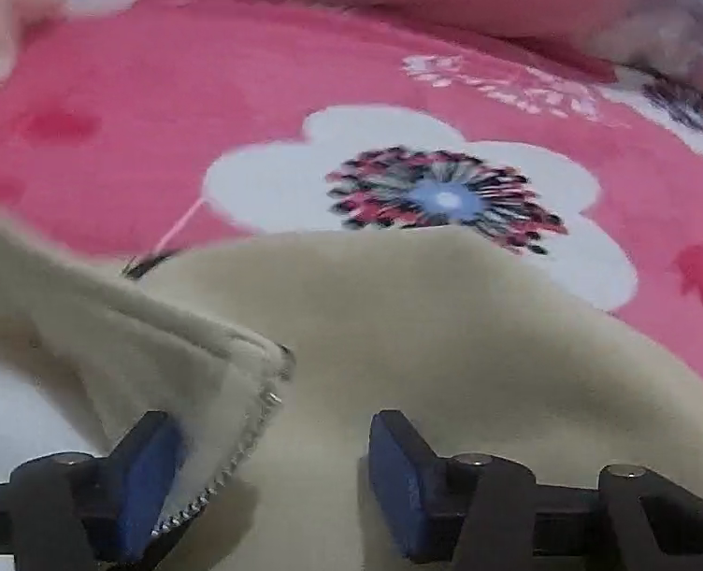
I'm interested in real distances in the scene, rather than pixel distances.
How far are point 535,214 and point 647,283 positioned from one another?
7.9cm

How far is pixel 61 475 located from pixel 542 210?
0.372m

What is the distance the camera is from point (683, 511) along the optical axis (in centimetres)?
8.2

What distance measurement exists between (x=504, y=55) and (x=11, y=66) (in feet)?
1.428

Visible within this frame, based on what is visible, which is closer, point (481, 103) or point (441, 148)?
point (441, 148)

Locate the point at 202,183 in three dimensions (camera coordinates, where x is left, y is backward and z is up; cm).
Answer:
(7.6, -35.3, 5.2)

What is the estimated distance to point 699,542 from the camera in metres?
0.077

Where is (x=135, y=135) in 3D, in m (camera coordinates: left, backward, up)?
(0.122, -0.378, 0.086)

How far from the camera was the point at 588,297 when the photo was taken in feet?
1.150

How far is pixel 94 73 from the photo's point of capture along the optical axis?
0.432m

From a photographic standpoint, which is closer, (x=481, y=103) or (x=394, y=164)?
(x=394, y=164)

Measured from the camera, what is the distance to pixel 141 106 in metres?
0.407

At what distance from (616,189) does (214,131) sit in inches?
11.07

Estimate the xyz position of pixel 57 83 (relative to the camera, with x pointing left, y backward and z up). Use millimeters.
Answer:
(189, -411, 131)

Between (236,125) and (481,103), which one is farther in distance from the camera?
(481,103)

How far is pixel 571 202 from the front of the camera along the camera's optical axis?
1.433 ft

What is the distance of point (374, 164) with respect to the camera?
41.0 centimetres

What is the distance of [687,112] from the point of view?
2.240 feet

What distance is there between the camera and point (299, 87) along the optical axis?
0.473 metres

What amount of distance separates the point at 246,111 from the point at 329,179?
8.8cm

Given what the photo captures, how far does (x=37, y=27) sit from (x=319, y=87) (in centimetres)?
22.9
